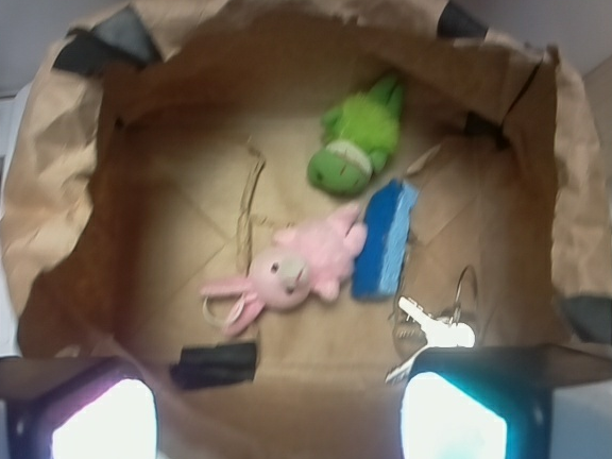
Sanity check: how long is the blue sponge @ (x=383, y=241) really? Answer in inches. 3.0 inches
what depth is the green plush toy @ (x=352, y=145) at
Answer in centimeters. 21.7 centimeters
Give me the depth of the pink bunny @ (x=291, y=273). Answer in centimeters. 19.5 centimeters
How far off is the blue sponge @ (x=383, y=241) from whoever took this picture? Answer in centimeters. 21.1 centimeters
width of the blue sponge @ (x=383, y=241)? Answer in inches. 1.0 inches
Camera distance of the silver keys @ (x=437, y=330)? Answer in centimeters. 22.8 centimeters
